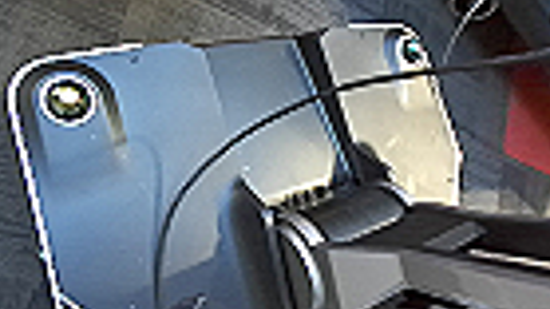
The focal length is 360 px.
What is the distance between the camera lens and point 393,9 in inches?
43.04

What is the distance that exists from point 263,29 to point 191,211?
567 millimetres

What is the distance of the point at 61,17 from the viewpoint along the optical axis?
60.8 centimetres

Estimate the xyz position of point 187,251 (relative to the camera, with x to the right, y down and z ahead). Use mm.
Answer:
(-100, 112, 398)

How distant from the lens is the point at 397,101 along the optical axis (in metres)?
0.617

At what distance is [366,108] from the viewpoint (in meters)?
0.576

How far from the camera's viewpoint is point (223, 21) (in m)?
0.786

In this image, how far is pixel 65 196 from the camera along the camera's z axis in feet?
1.141

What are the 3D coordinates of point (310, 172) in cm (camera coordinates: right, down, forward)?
(5.2, 2.7, 53.0)

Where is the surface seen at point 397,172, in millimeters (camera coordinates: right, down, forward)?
(195, 29, 582)

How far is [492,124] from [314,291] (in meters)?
1.224

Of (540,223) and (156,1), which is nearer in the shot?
(540,223)

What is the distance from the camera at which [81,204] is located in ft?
1.158

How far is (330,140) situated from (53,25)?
0.519m

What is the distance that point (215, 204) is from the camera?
425 millimetres

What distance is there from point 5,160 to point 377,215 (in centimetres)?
58.5

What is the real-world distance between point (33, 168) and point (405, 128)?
1.767 feet

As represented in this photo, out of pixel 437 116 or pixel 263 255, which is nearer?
pixel 263 255

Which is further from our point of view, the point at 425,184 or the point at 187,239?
the point at 425,184

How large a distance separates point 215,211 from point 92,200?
0.138 m

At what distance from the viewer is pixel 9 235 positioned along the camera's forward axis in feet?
1.818
